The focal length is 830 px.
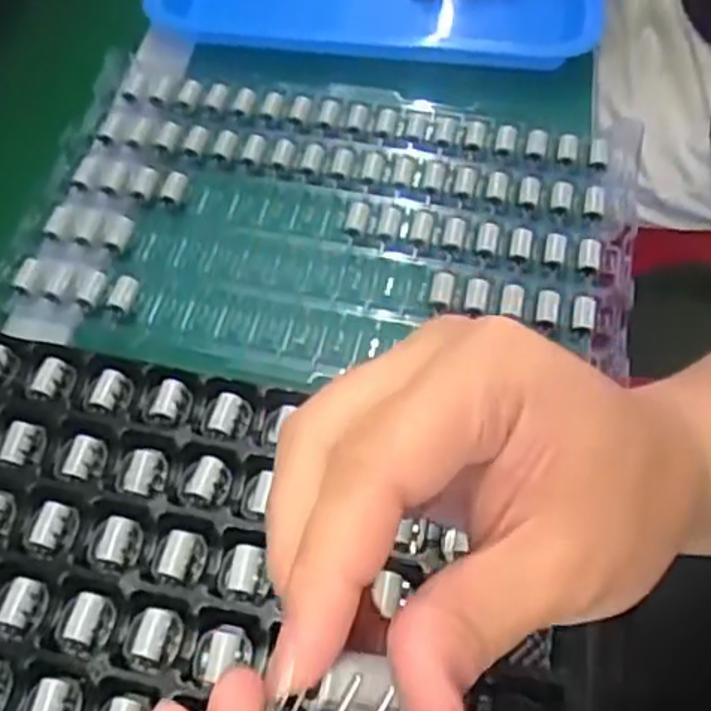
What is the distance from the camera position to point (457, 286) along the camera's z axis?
476mm

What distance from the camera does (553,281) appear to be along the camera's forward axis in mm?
479

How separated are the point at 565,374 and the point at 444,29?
1.813 feet

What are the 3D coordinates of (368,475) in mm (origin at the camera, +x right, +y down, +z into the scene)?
(3, 26, 179)

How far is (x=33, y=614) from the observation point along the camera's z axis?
374mm

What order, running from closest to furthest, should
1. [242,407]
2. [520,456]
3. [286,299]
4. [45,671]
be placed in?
[520,456], [45,671], [242,407], [286,299]

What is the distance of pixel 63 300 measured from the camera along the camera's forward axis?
0.476 metres

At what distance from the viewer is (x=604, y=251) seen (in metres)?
0.489

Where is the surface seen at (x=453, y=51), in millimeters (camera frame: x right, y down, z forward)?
(69, -213, 578)

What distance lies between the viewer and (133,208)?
51.2 centimetres

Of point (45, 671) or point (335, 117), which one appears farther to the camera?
point (335, 117)

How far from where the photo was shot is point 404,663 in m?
0.181

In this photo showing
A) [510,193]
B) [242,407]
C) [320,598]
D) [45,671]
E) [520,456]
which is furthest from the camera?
[510,193]

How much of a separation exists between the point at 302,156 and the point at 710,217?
0.487 metres

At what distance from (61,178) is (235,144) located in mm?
113

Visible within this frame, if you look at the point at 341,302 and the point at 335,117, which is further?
the point at 335,117

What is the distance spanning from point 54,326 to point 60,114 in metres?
1.426

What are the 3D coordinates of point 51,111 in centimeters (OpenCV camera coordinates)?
(-64.1, -51.6, 172.1)

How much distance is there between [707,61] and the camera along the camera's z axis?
74.3cm

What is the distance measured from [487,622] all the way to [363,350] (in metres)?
0.274

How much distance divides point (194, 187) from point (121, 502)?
0.217m

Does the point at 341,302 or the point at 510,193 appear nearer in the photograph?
the point at 341,302

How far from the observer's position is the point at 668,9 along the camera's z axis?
0.908 metres
